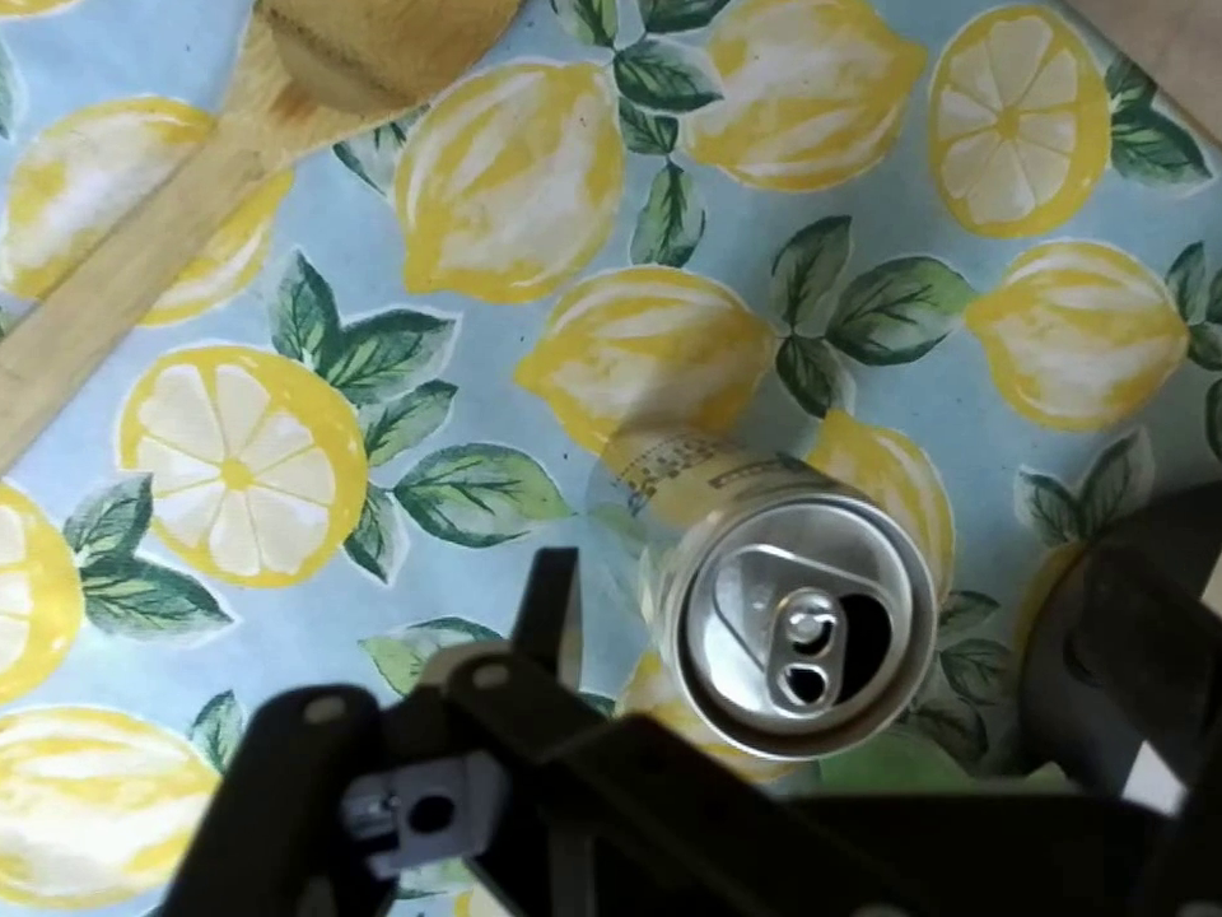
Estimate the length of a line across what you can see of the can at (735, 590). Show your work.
Physical span ≈ 5.1 cm
Edge pixels: (656, 646), (868, 499)
Apparent span = √((868 - 656)² + (646 - 499)²) = 258 px
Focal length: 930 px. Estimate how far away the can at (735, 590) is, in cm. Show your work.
Distance = focal length · physical span / apparent span = 930 · 5.1 / 258 = 18.4 cm
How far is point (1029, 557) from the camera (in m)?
0.360
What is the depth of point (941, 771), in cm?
34.2
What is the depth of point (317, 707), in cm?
10.6
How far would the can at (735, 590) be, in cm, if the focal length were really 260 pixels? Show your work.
Distance = focal length · physical span / apparent span = 260 · 5.1 / 258 = 5.1 cm
